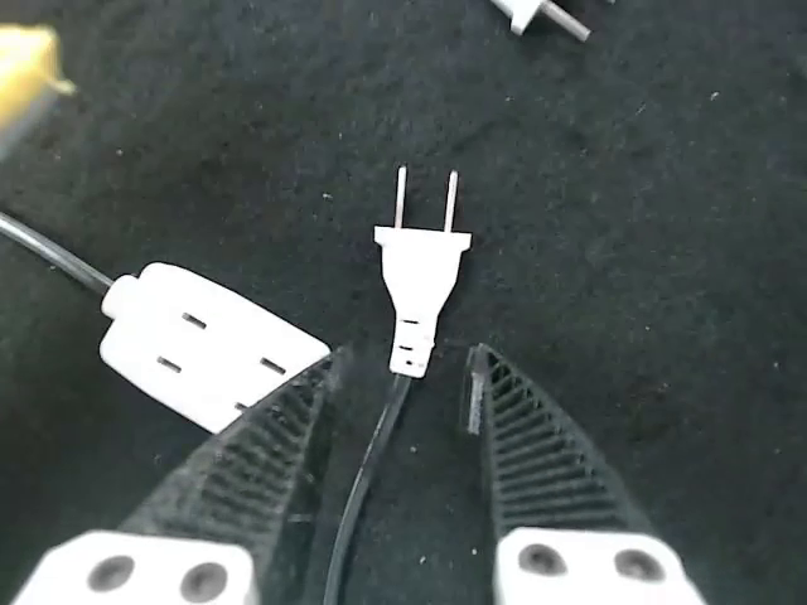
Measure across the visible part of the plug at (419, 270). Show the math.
Real span ≈ 2.0 cm
Endpoints: (381, 257), (455, 283)
Apparent span = √((455 - 381)² + (283 - 257)²) = 78 px
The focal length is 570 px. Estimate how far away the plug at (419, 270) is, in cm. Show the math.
Depth = focal length × real span / apparent span = 570 × 2.0 / 78 = 14.6 cm
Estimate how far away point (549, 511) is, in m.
0.088
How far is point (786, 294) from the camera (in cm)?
15.1
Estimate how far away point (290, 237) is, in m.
0.152
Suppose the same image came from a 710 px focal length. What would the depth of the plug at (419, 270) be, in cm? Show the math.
Depth = focal length × real span / apparent span = 710 × 2.0 / 78 = 18.2 cm
